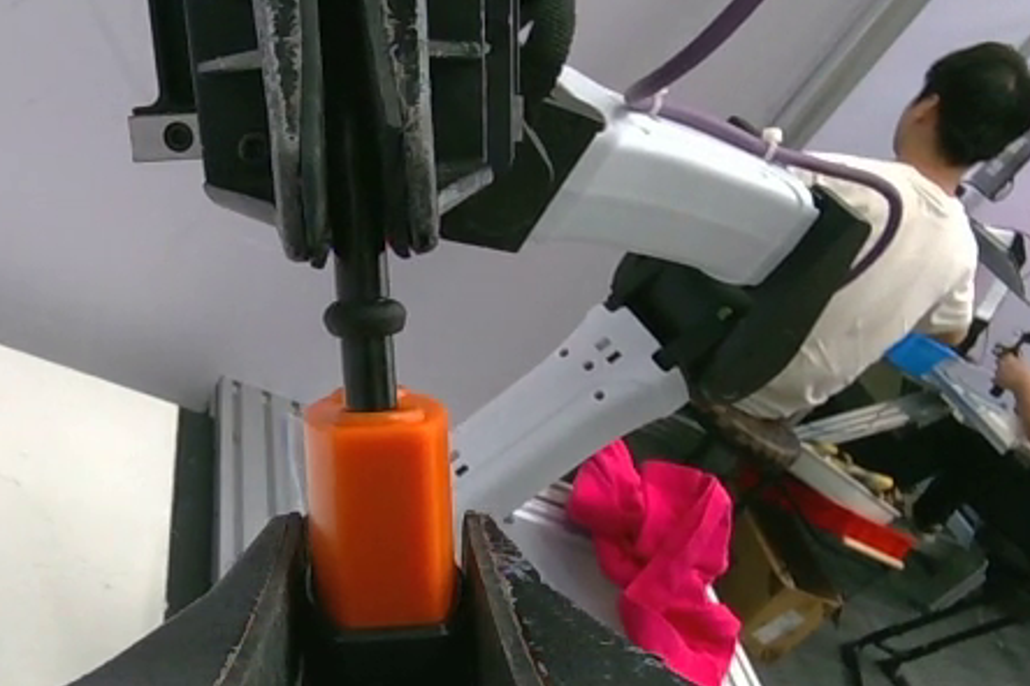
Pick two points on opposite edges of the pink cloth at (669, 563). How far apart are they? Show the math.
True size ≈ 12.0 cm
Edge pixels: (620, 588), (729, 535)
Size in the image = √((729 − 620)² + (588 − 535)²) = 121 px
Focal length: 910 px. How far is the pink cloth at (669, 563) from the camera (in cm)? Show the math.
Distance from the camera = focal length × true size / size in the image = 910 × 12.0 / 121 = 90.2 cm
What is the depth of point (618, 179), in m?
0.344
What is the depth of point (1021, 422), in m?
2.509
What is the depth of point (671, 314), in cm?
48.9
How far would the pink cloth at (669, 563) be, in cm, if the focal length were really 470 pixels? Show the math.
Distance from the camera = focal length × true size / size in the image = 470 × 12.0 / 121 = 46.6 cm
